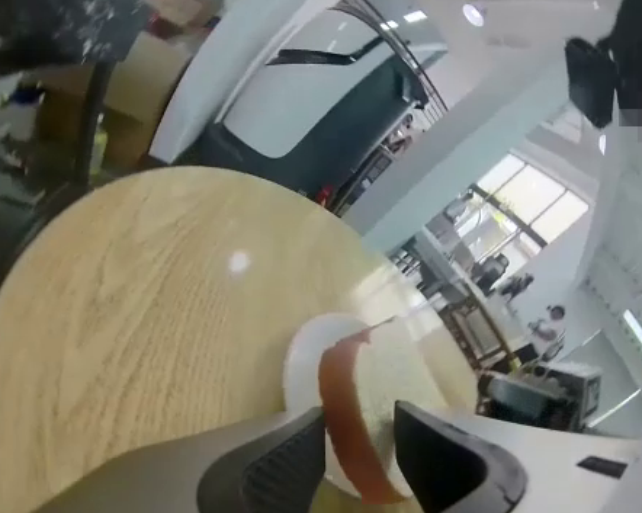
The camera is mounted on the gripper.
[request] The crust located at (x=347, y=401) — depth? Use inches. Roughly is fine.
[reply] Its depth is about 3 inches.
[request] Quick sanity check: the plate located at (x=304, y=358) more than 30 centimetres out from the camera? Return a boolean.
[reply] false
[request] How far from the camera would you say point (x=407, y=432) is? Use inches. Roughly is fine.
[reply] Roughly 3 inches.
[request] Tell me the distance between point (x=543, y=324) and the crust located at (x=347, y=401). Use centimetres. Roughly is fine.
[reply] Roughly 516 centimetres in a straight line.
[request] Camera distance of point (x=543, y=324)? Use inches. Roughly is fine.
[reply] Estimated at 109 inches.
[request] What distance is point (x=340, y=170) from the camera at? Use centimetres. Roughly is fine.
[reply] Depth: 108 centimetres.
